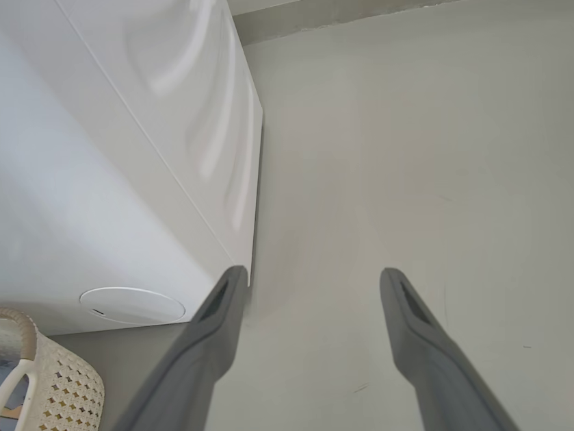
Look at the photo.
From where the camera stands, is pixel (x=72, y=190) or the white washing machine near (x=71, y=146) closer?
the white washing machine near (x=71, y=146)
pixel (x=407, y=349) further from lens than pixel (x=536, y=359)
no
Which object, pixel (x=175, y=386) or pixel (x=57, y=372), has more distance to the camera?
pixel (x=57, y=372)
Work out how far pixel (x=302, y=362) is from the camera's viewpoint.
around 35.9 cm
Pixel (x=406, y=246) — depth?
around 41.0 cm
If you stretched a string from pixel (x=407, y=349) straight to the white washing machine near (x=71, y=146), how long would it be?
around 19.4 cm
